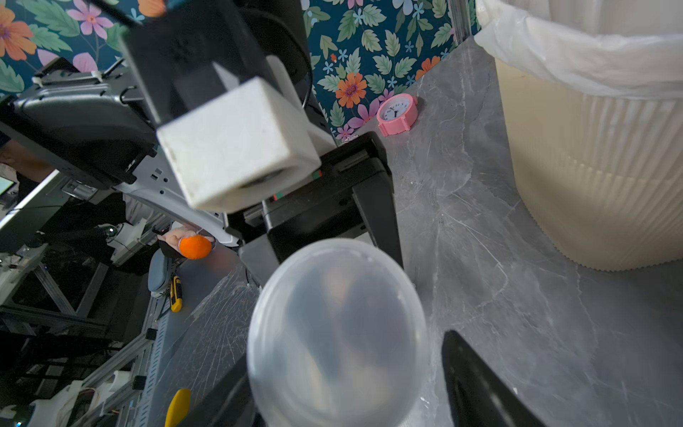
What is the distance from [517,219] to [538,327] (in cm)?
15.5

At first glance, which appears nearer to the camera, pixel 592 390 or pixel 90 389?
pixel 592 390

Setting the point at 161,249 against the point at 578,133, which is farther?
the point at 161,249

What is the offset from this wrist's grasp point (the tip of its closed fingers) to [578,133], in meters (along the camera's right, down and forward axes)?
(0.168, -0.102, 0.083)

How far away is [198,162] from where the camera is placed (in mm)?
57

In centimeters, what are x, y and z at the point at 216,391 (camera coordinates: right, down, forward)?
(-3.7, 4.6, 6.4)

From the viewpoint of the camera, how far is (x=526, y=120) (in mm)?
243

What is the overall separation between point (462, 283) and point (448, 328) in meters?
0.069

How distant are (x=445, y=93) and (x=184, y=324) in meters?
0.943

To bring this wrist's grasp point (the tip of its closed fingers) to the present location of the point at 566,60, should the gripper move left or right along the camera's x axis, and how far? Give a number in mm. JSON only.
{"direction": "right", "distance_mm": 125}

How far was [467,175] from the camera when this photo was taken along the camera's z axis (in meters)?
0.481

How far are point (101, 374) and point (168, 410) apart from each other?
49.8 cm

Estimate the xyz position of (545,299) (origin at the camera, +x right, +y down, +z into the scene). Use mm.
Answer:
(260, 116, 323)

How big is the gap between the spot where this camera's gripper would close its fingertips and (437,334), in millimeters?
323

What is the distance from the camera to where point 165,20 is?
2.37 inches

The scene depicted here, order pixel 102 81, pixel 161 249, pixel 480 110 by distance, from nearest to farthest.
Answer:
pixel 102 81 < pixel 480 110 < pixel 161 249

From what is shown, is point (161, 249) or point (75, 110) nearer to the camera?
point (75, 110)

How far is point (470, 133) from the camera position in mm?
534

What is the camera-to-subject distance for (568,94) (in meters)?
0.164

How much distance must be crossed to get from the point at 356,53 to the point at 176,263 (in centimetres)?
90.1

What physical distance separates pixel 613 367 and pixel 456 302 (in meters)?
0.169

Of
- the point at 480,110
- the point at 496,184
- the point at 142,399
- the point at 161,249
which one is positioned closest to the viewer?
the point at 496,184

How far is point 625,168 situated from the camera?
0.171 m

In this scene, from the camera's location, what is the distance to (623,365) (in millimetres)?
262

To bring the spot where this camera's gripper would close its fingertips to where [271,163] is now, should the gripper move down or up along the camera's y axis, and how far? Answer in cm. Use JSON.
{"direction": "up", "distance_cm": 6.1}

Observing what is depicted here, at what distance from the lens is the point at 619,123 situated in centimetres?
14.9

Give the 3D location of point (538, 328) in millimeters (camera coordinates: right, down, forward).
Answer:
(241, 147, 312)
